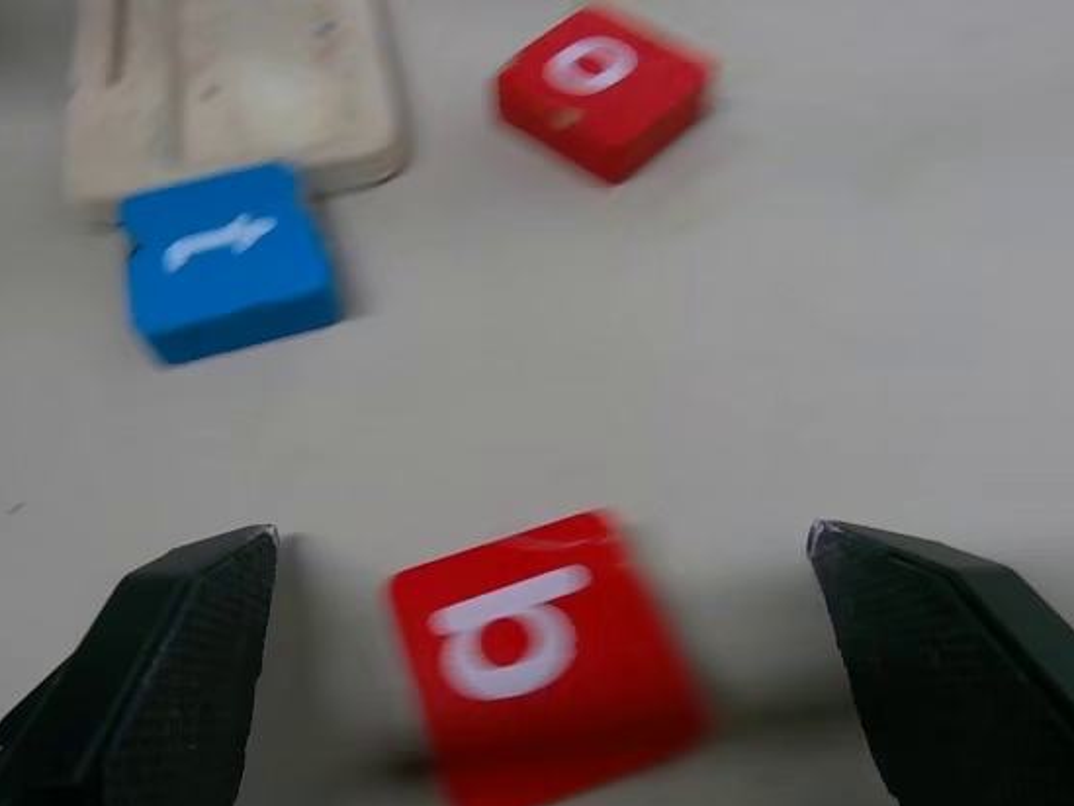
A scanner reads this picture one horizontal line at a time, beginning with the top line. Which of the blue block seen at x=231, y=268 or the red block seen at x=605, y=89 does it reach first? The red block.
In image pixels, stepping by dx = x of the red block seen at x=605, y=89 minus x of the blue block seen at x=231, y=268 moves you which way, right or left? Right.
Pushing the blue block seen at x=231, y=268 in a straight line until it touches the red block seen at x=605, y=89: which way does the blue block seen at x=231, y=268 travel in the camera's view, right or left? Right.
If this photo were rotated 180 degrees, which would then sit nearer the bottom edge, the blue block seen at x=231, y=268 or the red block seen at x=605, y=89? The red block.
